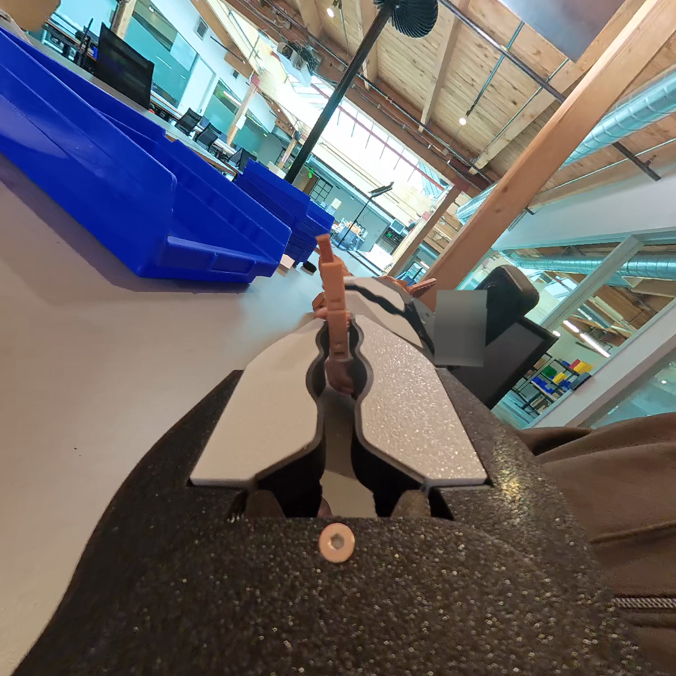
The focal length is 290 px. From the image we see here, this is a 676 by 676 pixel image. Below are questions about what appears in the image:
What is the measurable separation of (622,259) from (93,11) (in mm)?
7740

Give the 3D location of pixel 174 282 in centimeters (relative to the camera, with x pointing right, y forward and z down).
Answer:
(-17.6, 31.9, -5.9)

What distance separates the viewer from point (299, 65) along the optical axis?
5.04 meters

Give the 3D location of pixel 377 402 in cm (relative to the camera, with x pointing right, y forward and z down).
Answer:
(1.1, 8.3, 1.8)

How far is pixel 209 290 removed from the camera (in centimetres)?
35.6

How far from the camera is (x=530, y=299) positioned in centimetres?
23.0

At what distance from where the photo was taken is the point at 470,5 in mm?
2952

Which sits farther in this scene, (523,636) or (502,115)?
(502,115)

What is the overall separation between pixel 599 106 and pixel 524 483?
218.2 centimetres

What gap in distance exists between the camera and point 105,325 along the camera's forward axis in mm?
211

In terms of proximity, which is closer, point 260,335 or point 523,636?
point 523,636

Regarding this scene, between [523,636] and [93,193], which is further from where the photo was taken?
[93,193]

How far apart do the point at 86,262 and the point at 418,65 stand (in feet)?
18.24

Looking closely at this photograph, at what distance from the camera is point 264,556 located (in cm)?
4.8

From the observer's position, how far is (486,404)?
2.971 ft

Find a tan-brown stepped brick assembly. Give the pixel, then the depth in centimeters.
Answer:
[332,291], 12.1 centimeters

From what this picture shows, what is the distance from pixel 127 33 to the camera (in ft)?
16.40

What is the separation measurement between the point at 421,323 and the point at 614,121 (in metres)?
2.93
